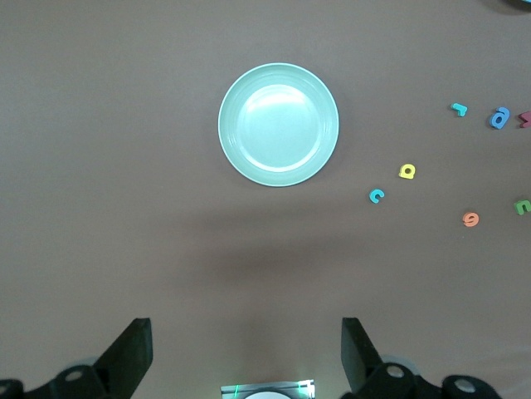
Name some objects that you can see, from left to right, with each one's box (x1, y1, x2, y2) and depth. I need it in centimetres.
- light green plate: [218, 63, 339, 186], 54.1 cm
- blue letter: [369, 189, 385, 204], 56.8 cm
- blue letter: [451, 103, 467, 117], 53.4 cm
- orange letter: [463, 212, 480, 227], 58.0 cm
- blue letter: [490, 107, 510, 130], 54.3 cm

